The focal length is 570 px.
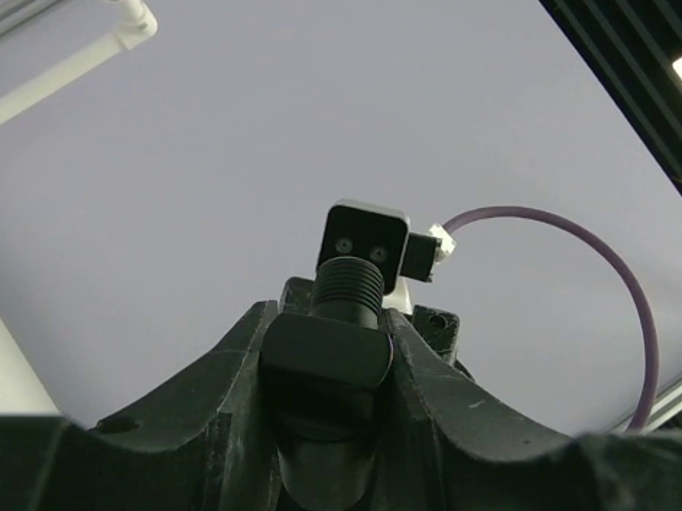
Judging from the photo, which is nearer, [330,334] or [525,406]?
[330,334]

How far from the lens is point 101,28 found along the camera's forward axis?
0.844m

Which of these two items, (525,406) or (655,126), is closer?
(525,406)

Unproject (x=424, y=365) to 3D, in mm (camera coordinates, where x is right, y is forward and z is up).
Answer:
(15, 101, -20)

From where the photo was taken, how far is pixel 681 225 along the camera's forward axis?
863 millimetres

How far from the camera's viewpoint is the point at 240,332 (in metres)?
0.120

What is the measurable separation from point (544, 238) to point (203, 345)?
530 mm

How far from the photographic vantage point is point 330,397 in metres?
0.112

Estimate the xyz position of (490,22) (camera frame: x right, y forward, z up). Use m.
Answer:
(0.231, 0.872, 0.361)

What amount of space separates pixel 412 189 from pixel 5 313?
2.063ft

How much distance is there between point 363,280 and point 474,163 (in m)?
0.752

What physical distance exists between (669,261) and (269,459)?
0.905 m

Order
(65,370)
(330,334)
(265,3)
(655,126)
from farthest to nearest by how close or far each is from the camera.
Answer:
1. (655,126)
2. (265,3)
3. (65,370)
4. (330,334)

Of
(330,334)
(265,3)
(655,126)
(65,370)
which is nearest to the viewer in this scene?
(330,334)

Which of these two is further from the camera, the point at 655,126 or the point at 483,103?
the point at 655,126

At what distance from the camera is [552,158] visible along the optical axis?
2.828 feet

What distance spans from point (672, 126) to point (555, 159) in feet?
5.570

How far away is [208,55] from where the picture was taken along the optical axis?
0.851 metres

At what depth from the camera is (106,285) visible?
2.684ft

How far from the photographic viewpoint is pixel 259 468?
3.77 inches

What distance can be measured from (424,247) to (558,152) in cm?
65.5

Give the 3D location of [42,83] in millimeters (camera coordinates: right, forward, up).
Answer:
(-355, 653, 206)

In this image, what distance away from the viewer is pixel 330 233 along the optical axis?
282 mm
